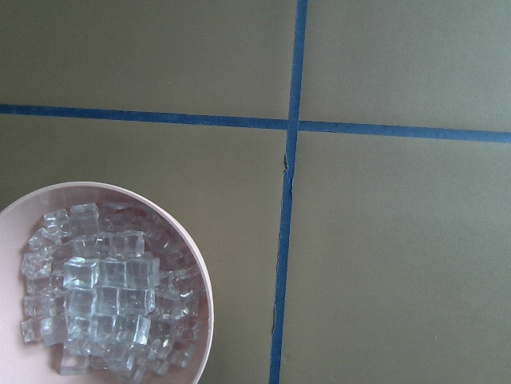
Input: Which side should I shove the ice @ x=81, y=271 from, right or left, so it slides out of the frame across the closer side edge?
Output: right
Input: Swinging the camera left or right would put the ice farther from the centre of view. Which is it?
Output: right
